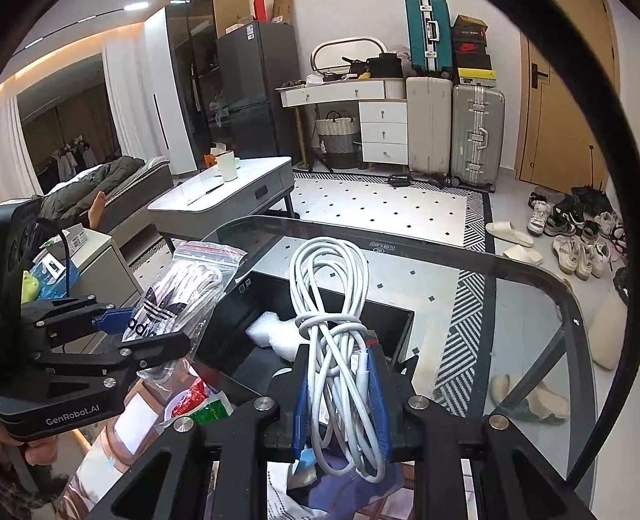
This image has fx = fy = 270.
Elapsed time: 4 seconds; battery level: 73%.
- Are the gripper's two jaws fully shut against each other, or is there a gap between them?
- Partly open, with a gap
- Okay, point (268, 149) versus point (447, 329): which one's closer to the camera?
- Point (447, 329)
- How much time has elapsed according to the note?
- The elapsed time is 4 seconds.
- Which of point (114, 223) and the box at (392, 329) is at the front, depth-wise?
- The box at (392, 329)
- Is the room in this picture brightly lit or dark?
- Brightly lit
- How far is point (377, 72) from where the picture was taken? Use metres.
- 1.47 m
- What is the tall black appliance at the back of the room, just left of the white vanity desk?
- It is a refrigerator.
